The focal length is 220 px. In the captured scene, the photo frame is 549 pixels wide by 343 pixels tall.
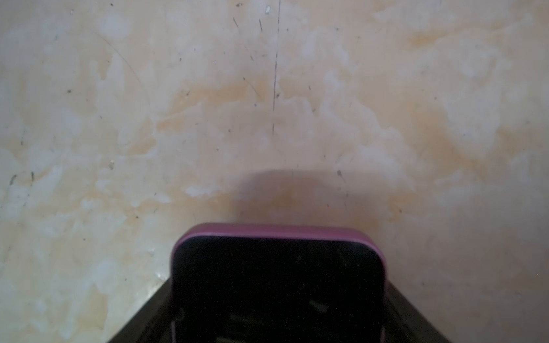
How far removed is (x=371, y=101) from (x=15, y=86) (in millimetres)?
185

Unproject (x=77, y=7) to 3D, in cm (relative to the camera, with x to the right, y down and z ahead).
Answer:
(-10.7, -8.3, 11.3)

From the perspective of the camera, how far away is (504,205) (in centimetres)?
9.7

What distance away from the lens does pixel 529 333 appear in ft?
0.314

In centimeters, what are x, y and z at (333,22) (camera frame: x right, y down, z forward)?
(2.9, -6.8, 10.3)

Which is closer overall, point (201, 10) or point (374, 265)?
point (374, 265)

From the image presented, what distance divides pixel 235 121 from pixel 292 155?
0.105ft

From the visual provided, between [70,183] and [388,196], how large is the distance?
6.12 inches

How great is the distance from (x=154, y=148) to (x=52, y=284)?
0.078m

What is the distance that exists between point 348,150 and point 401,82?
39 mm

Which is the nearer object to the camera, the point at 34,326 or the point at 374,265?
the point at 374,265

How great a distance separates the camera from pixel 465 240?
0.321ft

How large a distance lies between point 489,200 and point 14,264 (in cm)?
22.6

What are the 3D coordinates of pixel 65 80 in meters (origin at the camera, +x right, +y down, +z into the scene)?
(-0.110, -0.045, 0.113)

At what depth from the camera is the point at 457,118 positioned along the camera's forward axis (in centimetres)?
9.8

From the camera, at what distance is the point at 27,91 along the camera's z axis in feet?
0.375

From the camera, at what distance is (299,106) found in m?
0.104

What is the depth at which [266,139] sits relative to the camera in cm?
10.4

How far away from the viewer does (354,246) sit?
69 millimetres

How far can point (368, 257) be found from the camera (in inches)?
2.71

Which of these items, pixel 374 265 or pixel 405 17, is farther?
pixel 405 17
